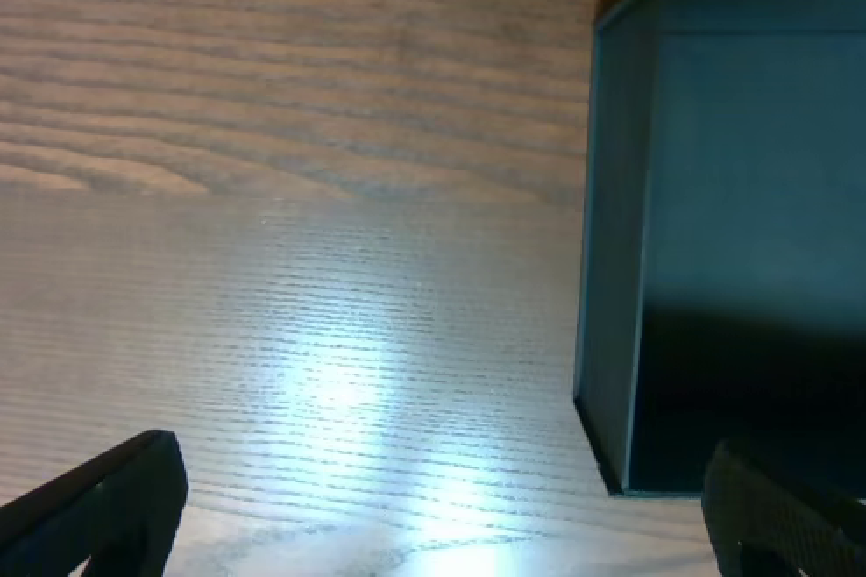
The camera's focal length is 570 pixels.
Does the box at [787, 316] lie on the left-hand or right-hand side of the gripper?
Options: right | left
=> right
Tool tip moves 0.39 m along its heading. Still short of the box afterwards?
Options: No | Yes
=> No
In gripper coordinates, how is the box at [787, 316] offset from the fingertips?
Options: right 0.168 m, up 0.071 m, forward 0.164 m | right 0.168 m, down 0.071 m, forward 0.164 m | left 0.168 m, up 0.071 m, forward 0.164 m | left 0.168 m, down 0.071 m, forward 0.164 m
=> right 0.168 m, down 0.071 m, forward 0.164 m
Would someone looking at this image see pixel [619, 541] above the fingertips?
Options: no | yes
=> no
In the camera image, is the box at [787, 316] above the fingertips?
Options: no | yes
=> yes
